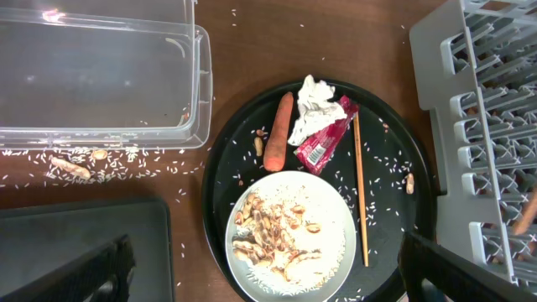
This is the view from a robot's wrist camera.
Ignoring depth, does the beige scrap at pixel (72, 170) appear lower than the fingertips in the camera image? no
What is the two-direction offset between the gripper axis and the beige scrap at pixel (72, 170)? left: 25.5 centimeters and down: 10.5 centimeters
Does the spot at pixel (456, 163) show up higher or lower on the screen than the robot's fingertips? higher
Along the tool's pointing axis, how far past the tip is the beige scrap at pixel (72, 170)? roughly 23.3 centimeters
